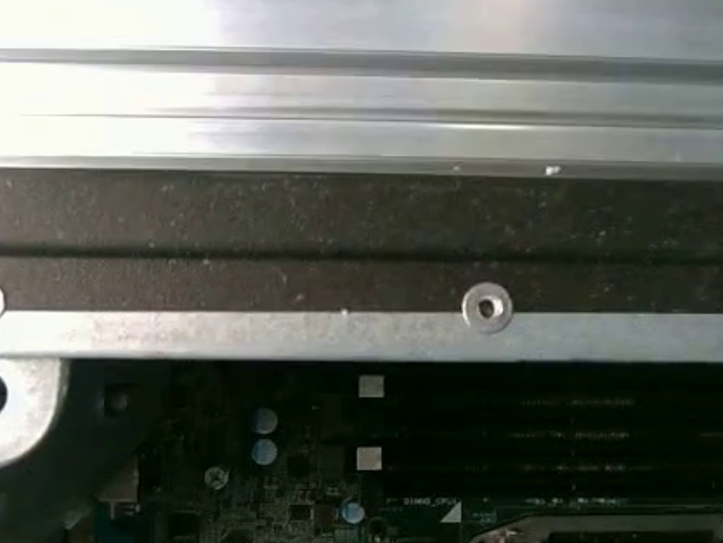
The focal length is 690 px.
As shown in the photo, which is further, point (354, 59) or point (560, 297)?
point (354, 59)

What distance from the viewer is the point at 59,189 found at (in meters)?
0.07

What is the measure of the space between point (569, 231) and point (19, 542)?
10.3 centimetres

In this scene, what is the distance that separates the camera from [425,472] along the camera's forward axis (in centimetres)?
20.9

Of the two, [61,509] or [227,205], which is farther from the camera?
[61,509]

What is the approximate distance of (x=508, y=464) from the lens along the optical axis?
21.0 cm

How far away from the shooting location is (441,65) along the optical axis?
25.3 cm

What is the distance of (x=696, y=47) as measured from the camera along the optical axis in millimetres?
260

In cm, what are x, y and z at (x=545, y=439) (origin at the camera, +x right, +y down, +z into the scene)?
(5.7, 5.2, 21.2)

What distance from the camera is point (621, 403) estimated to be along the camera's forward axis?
0.21 meters

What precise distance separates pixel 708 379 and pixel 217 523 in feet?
0.53

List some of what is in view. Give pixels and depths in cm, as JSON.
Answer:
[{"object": "cover", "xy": [614, 536], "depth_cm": 20.8}]

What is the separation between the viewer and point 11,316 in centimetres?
6.6

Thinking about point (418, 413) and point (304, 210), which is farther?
point (418, 413)

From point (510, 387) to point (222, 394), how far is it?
0.295ft

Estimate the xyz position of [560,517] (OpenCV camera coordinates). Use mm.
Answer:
(61, 76, 209)

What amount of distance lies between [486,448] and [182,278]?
0.16m

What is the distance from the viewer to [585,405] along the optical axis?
215 millimetres
